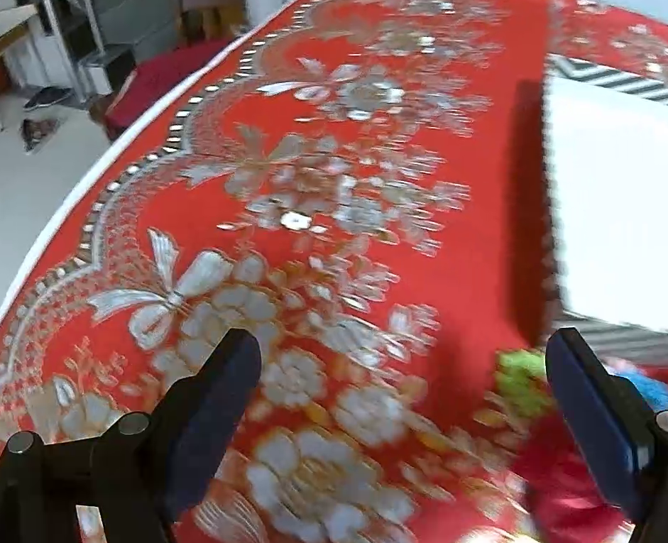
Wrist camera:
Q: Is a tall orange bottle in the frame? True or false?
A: False.
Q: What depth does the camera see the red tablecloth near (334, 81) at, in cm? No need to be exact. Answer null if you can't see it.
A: About 32 cm from the camera.
